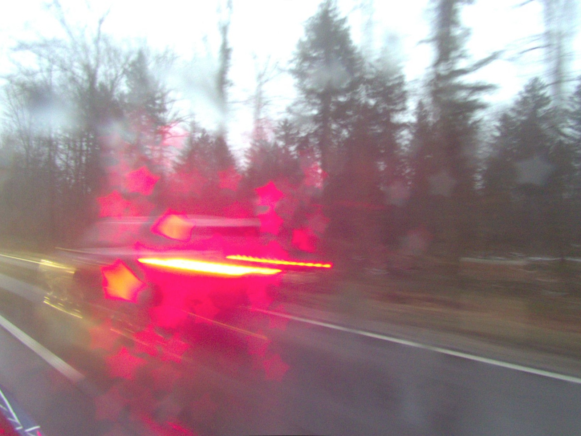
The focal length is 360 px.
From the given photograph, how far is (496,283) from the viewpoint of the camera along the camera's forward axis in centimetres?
482

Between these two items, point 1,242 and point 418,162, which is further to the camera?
point 1,242

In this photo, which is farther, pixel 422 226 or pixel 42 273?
pixel 422 226

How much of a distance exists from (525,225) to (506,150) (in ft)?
10.3

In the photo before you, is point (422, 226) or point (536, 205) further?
point (422, 226)

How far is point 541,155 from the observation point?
12081mm

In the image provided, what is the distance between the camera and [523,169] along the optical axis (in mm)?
10949

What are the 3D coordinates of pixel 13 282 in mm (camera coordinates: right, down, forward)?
(-7569, 1725, 9894)

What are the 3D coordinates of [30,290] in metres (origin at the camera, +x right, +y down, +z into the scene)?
(-6.26, 1.68, 8.71)

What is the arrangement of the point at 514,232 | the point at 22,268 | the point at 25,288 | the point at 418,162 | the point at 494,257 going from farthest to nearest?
the point at 418,162 → the point at 22,268 → the point at 514,232 → the point at 25,288 → the point at 494,257

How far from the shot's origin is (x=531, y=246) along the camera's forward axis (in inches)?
415

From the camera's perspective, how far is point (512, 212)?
12.4 meters

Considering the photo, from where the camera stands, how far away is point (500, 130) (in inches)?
501

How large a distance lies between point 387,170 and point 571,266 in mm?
7410

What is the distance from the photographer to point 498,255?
16.0 ft

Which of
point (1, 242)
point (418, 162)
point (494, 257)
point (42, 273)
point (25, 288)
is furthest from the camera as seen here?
point (1, 242)

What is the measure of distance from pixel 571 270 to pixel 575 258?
466mm

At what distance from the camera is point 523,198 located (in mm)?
11353

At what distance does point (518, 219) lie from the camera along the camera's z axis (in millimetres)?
12278

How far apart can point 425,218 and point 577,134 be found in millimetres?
6139

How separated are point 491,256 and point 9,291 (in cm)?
1004

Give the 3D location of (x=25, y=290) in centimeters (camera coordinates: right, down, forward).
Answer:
(-619, 165, 845)

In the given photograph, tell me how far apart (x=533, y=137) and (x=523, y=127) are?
1.66m
